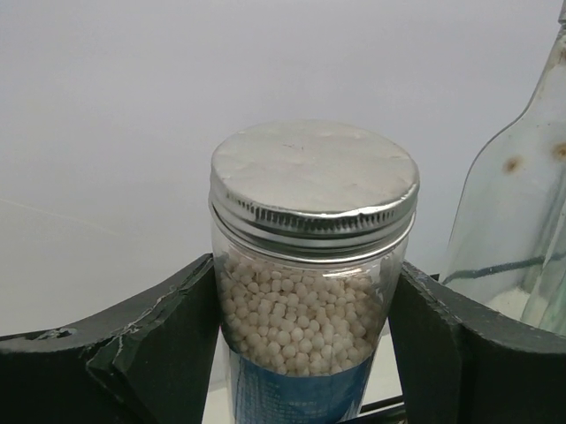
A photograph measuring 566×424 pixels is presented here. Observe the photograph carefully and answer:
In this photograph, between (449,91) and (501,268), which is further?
(449,91)

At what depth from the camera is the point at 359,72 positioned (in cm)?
40.2

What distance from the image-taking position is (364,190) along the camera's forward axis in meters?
0.096

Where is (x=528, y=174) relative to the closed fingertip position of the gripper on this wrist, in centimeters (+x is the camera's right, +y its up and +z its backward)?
(9.5, 3.6, -0.5)

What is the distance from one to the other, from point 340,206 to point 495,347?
0.043 meters

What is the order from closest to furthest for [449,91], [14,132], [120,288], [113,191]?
[14,132], [113,191], [120,288], [449,91]

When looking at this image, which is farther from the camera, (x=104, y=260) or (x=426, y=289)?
(x=104, y=260)

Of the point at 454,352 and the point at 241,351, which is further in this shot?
the point at 241,351

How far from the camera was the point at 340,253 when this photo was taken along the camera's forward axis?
9.3 centimetres

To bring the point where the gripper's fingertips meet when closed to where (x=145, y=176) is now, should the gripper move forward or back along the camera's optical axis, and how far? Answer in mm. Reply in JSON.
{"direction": "forward", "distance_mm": 207}

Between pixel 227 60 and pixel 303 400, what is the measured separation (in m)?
0.305

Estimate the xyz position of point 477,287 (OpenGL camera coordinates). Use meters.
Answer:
(0.094, -0.037, -0.179)

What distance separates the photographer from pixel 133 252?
377 millimetres

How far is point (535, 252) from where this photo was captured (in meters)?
0.163

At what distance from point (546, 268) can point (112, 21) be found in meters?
0.334

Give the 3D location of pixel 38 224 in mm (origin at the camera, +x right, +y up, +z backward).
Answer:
(-206, -11, -335)

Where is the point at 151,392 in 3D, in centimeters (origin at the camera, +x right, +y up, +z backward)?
(-2.7, -3.8, -8.2)

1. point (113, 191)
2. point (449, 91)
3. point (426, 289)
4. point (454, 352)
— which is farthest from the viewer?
point (449, 91)

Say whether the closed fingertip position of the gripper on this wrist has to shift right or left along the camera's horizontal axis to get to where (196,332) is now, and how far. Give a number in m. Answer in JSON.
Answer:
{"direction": "left", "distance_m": 0.033}

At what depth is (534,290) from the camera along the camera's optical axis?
0.170 m

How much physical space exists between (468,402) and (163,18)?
33.8 centimetres

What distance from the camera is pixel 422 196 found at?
50.8 cm

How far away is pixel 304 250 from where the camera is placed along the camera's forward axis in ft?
0.302

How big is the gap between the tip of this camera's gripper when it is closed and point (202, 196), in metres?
0.253

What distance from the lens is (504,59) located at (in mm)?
478

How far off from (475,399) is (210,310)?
83mm
